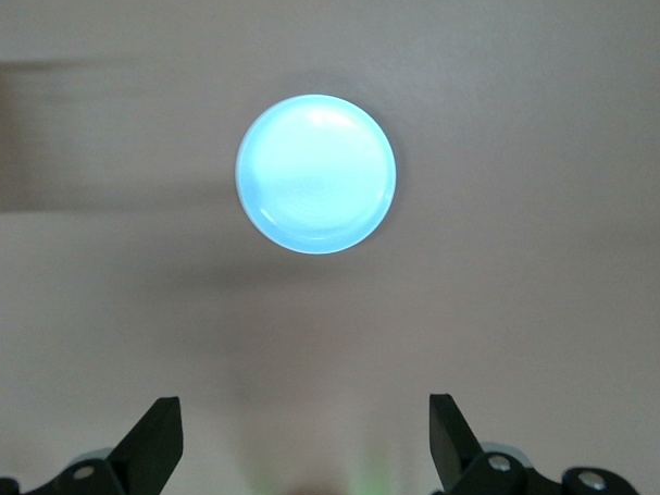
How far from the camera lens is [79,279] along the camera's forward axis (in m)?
0.552

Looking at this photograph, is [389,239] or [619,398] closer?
[389,239]

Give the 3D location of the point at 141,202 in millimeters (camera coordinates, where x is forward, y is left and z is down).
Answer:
(521, 233, -55)

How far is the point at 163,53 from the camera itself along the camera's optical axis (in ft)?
1.547

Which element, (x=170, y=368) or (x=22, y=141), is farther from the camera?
(x=170, y=368)

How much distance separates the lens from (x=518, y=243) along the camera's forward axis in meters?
0.523

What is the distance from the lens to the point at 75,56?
1.555ft

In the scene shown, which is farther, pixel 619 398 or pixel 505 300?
pixel 619 398

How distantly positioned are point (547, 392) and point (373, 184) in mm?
385

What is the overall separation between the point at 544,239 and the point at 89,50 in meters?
0.580

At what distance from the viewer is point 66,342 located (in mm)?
579

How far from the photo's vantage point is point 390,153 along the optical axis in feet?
1.615

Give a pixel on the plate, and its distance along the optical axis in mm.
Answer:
(316,172), 505 mm

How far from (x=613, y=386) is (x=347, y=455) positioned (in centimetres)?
39.2

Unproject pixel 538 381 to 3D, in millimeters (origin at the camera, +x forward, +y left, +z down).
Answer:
(579, -291, 187)

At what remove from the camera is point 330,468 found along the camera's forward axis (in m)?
0.632

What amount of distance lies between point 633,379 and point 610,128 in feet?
1.140

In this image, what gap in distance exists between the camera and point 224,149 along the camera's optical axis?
50.1cm
